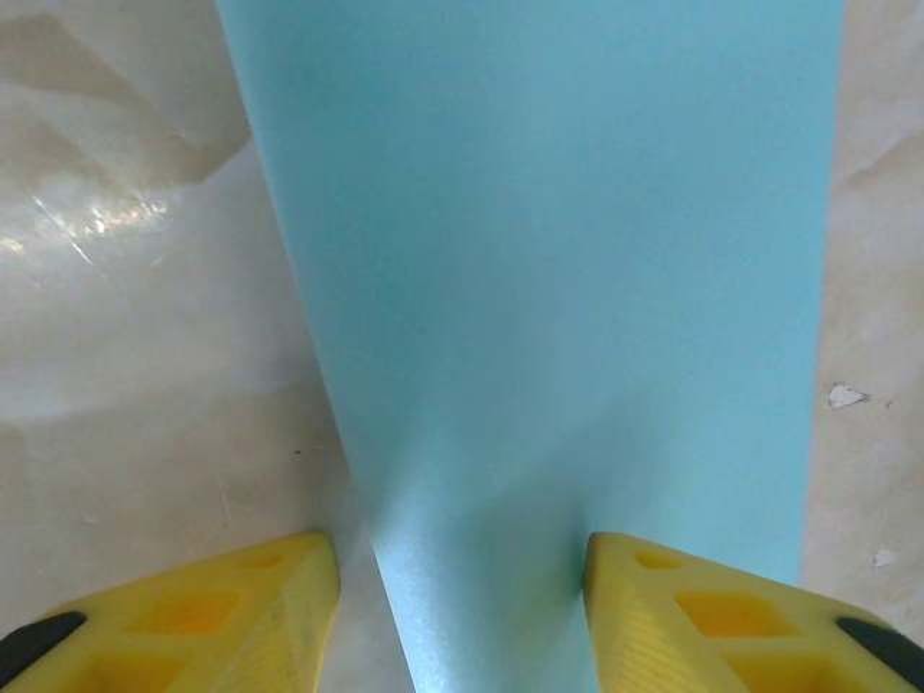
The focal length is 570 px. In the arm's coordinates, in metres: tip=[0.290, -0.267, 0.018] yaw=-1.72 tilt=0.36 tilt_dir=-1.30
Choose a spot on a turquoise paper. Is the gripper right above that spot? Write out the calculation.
Turquoise paper: at (550, 208)
Where the gripper would land: (457, 558)
Offset right in the image ≈ 0.014 m
Offset up in the image ≈ 0.056 m
Image right, in the arm's axes = (cos(yaw), sin(yaw)) = (cos(-1.72), sin(-1.72)) = (-0.149, -0.989)
Image up, in the arm's axes = (-sin(yaw), cos(yaw)) = (0.989, -0.149)
Move = offset right × image right + offset up × image up = 0.014 × (-0.149, -0.989) + 0.056 × (0.989, -0.149) = (0.053, -0.022) m
New position = tip + move = (0.290, -0.267) + (0.053, -0.022) = (0.343, -0.289) m
Length of the move = √(0.053² + (-0.022)²) = 0.057 m
Lined up (within 0.02 m)? 0.057 ≥ 0.02, so no
